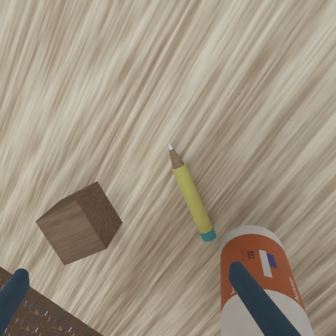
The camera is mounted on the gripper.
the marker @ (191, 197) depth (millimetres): 266
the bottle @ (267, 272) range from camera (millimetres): 217
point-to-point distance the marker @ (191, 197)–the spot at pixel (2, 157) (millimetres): 201
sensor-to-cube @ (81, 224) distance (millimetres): 250
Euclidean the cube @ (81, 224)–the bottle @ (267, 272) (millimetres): 148
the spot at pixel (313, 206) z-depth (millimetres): 266
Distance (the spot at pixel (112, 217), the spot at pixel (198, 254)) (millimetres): 91
